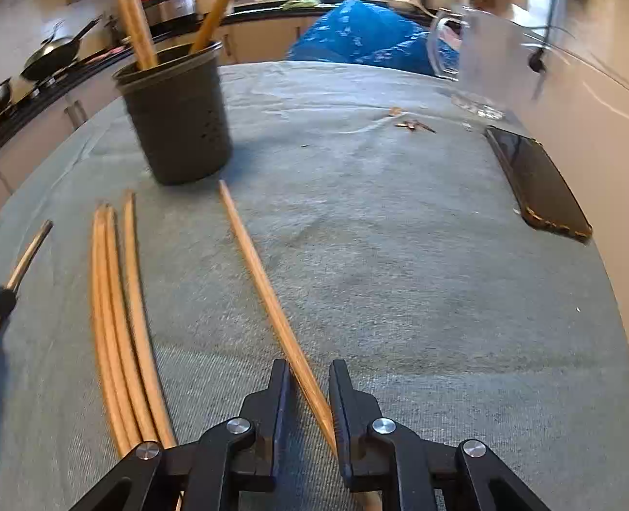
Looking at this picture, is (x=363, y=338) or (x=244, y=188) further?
(x=244, y=188)

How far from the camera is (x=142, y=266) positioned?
0.542ft

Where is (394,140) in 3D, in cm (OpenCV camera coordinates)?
(7.3, -10.8, 25.4)

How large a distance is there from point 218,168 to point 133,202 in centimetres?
7.6

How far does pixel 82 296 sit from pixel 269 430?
164 millimetres

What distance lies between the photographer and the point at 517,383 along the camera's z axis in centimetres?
11.5

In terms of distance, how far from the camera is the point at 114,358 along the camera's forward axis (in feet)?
0.396

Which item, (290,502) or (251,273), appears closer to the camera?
(290,502)

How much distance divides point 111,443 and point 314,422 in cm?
10.2

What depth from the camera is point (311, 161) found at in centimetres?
22.9

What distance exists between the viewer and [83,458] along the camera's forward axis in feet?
0.287

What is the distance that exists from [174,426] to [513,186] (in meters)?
0.298

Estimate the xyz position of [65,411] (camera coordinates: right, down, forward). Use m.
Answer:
(-0.137, 0.080, 0.102)

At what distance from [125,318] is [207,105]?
0.498 ft

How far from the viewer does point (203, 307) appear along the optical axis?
14.7 cm

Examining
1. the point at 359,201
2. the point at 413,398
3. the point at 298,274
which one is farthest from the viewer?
the point at 359,201

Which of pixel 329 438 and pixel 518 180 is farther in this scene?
pixel 518 180

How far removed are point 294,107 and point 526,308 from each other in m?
0.294

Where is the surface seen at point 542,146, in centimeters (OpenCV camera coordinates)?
(27.2, -14.2, 26.3)

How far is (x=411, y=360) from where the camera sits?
0.127 meters

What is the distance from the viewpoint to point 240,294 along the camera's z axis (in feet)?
0.496

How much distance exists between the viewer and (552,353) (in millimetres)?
123

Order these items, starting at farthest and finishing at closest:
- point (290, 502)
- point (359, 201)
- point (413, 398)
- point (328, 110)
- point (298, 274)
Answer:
1. point (328, 110)
2. point (359, 201)
3. point (298, 274)
4. point (413, 398)
5. point (290, 502)
